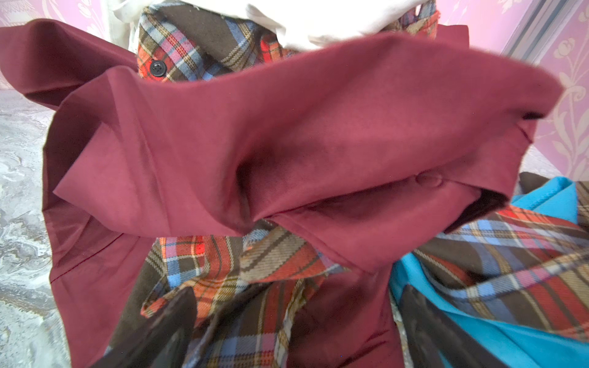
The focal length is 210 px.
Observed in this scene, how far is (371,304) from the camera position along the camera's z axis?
125mm

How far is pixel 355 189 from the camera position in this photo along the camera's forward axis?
0.083 metres

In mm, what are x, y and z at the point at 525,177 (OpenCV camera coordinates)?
(242, -1, 217)

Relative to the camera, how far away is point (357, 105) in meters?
0.064

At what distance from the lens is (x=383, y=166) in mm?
75

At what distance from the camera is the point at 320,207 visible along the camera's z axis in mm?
96

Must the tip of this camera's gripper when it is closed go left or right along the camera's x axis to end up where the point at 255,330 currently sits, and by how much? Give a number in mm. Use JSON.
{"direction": "left", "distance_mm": 21}

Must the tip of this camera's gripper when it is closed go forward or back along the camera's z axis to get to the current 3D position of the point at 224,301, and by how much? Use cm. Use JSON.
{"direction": "forward", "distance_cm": 2.7}

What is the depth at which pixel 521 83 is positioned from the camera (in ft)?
0.173

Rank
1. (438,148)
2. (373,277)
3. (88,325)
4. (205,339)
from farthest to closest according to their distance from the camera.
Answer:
(88,325) > (373,277) > (205,339) > (438,148)

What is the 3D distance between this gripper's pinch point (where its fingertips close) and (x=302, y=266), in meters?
0.013

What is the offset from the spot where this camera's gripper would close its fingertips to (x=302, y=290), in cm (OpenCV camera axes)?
(0.5, 1.5, 3.5)

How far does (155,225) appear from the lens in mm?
134

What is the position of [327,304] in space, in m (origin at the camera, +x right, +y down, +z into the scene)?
(0.021, 0.077, 0.135)

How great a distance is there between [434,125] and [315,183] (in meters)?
0.045

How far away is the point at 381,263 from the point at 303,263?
3.4cm

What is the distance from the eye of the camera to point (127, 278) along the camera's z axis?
179 mm

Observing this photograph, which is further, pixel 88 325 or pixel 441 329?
pixel 88 325

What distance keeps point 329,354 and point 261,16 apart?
203mm

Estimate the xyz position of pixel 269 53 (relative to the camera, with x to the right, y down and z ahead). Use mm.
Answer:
(-23, -101, 178)

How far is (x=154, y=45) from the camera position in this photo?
160mm

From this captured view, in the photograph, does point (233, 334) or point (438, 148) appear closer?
point (438, 148)

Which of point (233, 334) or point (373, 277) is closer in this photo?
point (233, 334)

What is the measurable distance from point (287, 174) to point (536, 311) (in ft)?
0.466

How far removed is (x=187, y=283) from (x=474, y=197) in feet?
0.536

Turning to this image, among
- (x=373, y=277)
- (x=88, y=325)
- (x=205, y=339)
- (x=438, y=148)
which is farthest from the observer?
(x=88, y=325)

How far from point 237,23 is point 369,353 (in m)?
0.232
